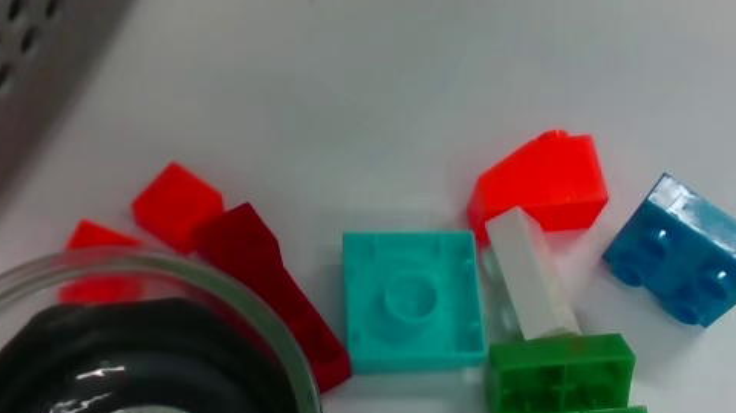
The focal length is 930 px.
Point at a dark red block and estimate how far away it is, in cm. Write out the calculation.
Pixel: (234, 242)
Edge pixels: (216, 218), (343, 381)
Size in pixels = sqrt((343 - 216)^2 + (381 - 218)^2) = 207 px
True size ≈ 4.9 cm
Depth = focal length * true size / size in pixels = 930 * 4.9 / 207 = 22.0 cm
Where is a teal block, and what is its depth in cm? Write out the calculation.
Pixel: (412, 283)
Edge pixels: (412, 233), (417, 369)
Size in pixels = sqrt((417 - 412)^2 + (369 - 233)^2) = 136 px
True size ≈ 3.3 cm
Depth = focal length * true size / size in pixels = 930 * 3.3 / 136 = 22.6 cm
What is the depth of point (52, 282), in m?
0.192
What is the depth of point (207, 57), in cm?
24.7
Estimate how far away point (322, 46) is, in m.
0.252
